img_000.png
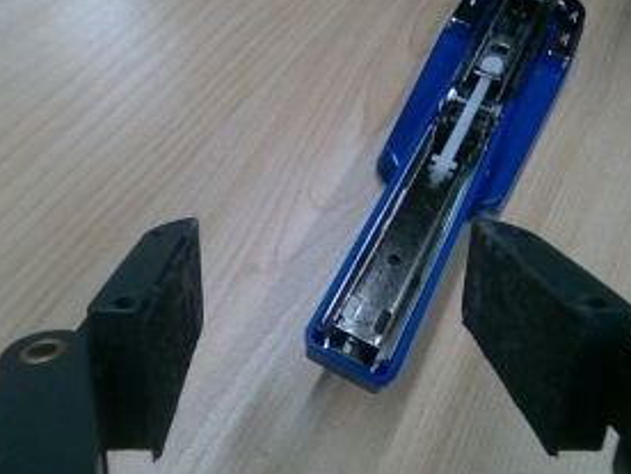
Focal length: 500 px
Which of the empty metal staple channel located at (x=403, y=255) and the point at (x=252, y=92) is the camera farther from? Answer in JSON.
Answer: {"answer": "point at (x=252, y=92)"}
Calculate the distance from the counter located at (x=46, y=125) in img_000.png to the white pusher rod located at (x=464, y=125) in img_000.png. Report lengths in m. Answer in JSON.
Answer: {"answer_m": 0.168}
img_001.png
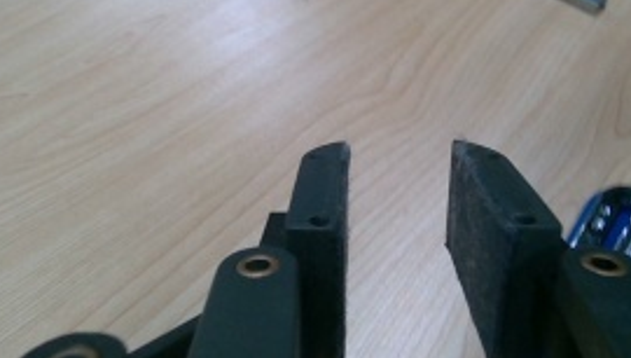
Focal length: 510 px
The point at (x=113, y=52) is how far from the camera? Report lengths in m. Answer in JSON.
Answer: {"answer_m": 0.321}
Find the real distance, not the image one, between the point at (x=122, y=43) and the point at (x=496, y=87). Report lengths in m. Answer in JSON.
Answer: {"answer_m": 0.232}
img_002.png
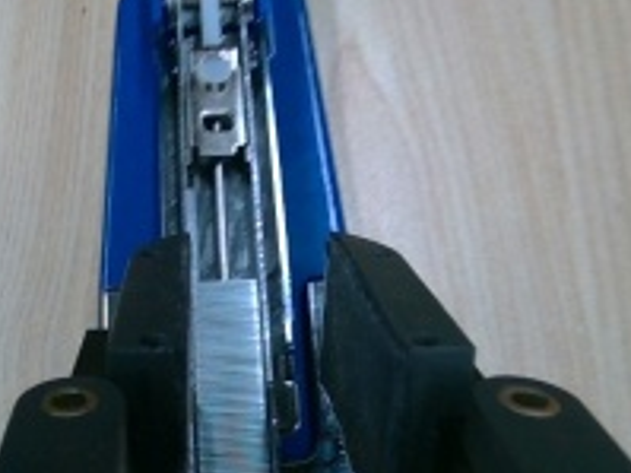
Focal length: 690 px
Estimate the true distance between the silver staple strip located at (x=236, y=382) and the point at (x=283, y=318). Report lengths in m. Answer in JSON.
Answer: {"answer_m": 0.021}
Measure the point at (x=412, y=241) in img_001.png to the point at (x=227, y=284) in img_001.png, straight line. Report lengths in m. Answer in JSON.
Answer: {"answer_m": 0.166}
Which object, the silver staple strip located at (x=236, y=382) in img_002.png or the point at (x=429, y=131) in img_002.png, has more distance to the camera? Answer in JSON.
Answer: {"answer": "point at (x=429, y=131) in img_002.png"}
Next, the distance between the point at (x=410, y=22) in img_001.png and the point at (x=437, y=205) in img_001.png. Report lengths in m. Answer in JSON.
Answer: {"answer_m": 0.139}
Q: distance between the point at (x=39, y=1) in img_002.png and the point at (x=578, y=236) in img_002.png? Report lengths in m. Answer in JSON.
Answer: {"answer_m": 0.151}
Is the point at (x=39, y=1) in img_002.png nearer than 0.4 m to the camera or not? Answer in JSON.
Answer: {"answer": true}
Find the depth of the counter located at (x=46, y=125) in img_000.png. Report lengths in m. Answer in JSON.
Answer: {"answer_m": 0.202}
